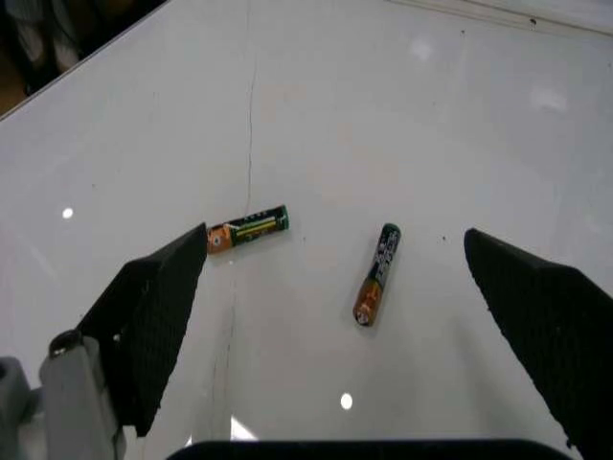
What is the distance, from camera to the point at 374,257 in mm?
157

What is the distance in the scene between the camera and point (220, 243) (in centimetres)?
15.8

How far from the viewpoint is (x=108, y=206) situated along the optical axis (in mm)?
174

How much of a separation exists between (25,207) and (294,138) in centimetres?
15.8

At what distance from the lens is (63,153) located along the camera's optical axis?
0.194 metres

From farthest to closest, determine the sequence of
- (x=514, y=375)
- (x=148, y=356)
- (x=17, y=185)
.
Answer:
(x=17, y=185), (x=514, y=375), (x=148, y=356)

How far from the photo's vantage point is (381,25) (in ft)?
0.920

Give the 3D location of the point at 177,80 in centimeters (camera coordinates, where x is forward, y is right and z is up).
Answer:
(23.1, -9.3, 8.6)

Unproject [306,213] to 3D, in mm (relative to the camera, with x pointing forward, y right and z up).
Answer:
(175, 2, 9)

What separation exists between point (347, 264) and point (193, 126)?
12.5 cm

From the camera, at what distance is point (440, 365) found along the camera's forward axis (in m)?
0.136

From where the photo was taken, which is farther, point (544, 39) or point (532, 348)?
point (544, 39)

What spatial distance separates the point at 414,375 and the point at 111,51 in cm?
28.1

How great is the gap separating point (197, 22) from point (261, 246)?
195 mm

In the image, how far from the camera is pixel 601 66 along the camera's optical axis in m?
0.255

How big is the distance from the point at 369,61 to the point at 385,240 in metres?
0.141

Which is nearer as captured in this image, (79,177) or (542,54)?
(79,177)

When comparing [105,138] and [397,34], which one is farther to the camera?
[397,34]

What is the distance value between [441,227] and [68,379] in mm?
169

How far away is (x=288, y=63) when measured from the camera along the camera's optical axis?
246 mm

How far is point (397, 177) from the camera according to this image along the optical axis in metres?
0.190

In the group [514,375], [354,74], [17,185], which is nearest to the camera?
[514,375]

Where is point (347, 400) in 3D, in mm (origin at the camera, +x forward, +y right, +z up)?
(129, 19, -52)
